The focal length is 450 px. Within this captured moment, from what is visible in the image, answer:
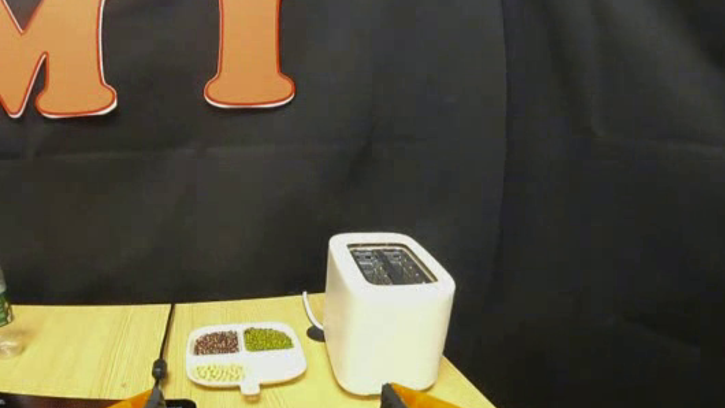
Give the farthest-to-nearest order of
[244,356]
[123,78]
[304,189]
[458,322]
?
1. [458,322]
2. [304,189]
3. [123,78]
4. [244,356]

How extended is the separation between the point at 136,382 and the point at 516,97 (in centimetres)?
89.5

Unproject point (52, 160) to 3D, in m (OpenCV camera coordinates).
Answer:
(-0.542, -0.089, 0.633)

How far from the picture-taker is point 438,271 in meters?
0.48

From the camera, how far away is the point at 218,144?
73.6 centimetres

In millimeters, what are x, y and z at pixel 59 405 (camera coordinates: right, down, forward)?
(-293, 240, 322)

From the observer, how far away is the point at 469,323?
3.273 ft

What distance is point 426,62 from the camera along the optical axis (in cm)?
83.6

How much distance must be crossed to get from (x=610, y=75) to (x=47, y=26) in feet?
3.36

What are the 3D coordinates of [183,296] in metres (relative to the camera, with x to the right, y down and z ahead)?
(-0.334, 0.204, 0.770)

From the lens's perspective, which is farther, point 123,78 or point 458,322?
point 458,322

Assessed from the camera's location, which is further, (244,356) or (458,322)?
(458,322)

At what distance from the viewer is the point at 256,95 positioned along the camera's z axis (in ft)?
2.43

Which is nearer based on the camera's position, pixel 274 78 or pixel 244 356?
pixel 244 356

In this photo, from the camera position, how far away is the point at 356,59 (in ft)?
2.59

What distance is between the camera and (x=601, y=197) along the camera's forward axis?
0.73 metres

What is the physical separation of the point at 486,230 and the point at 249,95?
0.60 metres

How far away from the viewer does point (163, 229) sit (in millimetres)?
733

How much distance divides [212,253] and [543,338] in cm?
70.2

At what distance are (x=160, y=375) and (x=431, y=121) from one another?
0.70 meters

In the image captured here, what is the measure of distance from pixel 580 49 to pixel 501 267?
0.54 m

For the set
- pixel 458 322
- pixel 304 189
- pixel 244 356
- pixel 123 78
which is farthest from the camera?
pixel 458 322

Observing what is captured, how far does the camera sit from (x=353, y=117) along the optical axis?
0.81 metres
